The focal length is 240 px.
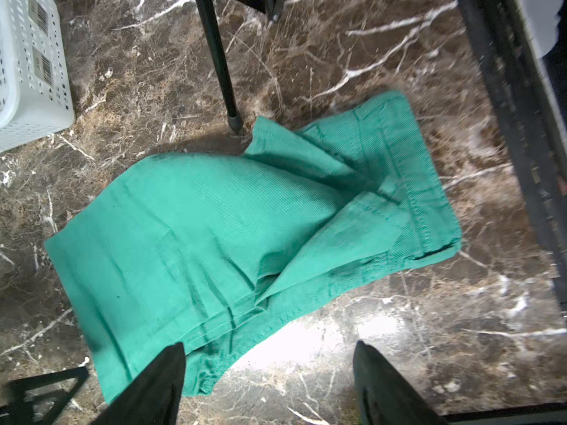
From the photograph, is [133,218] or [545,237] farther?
[133,218]

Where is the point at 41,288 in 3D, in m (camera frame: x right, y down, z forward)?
(-0.431, 0.126, 0.388)

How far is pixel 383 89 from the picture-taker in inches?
11.42

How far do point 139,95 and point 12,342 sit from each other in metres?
0.49

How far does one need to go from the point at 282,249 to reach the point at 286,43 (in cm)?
24.5

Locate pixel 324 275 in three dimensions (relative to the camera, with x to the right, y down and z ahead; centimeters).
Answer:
(4.3, 6.5, 26.6)

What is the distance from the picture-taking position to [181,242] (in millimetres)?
306

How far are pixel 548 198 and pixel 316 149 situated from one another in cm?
23.5

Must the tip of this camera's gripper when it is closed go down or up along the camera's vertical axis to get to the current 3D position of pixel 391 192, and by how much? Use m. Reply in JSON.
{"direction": "up", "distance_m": 0.071}

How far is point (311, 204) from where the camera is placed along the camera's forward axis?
25.0 cm

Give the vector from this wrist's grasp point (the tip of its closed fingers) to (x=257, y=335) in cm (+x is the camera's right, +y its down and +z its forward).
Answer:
(-2.6, 9.0, 19.8)

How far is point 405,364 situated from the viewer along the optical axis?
0.28 meters

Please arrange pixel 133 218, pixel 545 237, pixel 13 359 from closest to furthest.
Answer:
pixel 545 237, pixel 133 218, pixel 13 359

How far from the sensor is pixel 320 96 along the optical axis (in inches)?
11.93

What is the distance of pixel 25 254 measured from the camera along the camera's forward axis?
0.40m

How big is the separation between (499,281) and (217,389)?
366mm

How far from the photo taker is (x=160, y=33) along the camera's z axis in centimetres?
34.6

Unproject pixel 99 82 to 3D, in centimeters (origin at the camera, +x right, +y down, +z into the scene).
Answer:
(-29.8, -19.5, 36.6)

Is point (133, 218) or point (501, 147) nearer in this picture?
point (501, 147)

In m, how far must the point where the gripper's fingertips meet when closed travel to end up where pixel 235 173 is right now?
0.19

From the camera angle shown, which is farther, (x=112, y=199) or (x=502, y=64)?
(x=112, y=199)

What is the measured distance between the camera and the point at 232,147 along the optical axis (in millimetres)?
324

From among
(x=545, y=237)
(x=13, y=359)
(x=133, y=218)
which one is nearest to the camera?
(x=545, y=237)

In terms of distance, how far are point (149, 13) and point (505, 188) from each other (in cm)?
51.1

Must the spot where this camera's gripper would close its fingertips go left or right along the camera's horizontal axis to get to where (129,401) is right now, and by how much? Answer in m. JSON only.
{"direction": "left", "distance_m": 0.035}

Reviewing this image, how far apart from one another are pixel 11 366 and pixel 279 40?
0.70m

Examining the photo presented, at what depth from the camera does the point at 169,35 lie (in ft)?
1.13
